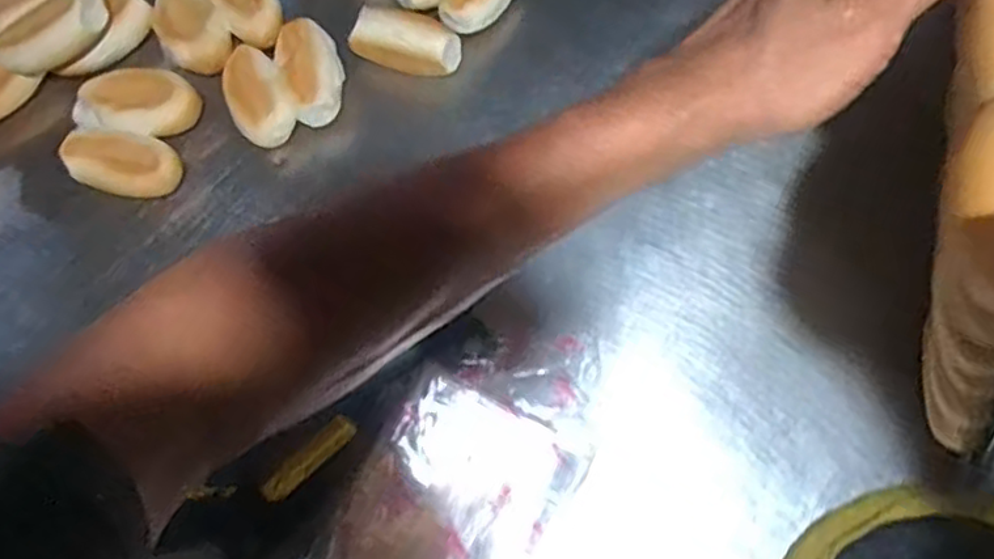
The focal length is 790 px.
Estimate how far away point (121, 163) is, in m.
0.561
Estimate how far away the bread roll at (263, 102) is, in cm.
60.3
